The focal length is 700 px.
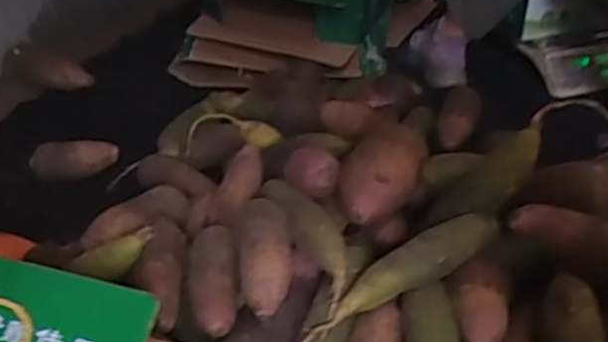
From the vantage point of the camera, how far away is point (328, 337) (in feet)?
2.417

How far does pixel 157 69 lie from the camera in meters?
1.527

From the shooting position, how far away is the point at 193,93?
1507 mm

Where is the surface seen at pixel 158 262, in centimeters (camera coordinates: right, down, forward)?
(-16.4, 10.3, 78.6)

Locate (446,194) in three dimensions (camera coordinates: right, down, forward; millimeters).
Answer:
(170, 28, 838)

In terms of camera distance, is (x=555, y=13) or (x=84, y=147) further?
(x=555, y=13)

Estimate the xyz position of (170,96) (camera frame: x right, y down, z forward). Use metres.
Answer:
(-0.294, -0.164, 1.537)

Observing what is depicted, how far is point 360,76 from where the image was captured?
57.05 inches

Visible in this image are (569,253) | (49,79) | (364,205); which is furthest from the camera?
(49,79)

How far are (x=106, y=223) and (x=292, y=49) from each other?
63.0 cm

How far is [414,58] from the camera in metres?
1.559

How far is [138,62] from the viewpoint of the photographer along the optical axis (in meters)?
1.523

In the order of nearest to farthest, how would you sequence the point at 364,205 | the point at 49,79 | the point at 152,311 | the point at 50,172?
1. the point at 152,311
2. the point at 364,205
3. the point at 50,172
4. the point at 49,79

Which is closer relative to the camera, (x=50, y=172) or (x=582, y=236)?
(x=582, y=236)

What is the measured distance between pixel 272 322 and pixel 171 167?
0.456 meters

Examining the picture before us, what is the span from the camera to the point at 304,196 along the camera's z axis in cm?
87.2

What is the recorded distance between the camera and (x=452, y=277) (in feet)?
2.598

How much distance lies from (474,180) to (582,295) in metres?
0.177

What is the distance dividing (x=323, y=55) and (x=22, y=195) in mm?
611

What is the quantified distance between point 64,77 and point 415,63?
75.1 cm

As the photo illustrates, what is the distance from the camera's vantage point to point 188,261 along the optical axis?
0.817 meters

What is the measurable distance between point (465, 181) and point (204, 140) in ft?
1.479

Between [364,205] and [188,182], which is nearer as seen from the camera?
[364,205]
